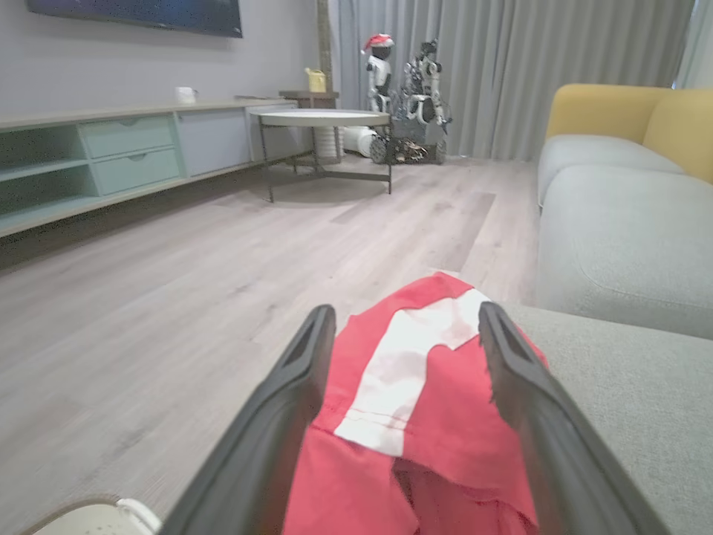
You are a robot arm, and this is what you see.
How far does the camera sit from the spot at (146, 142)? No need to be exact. 1.8 meters.
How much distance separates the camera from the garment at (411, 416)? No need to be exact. 0.2 meters.
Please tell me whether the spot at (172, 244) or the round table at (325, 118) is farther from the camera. The round table at (325, 118).
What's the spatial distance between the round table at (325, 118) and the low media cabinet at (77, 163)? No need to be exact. 1.1 meters.
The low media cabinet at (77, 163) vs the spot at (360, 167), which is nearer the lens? The low media cabinet at (77, 163).
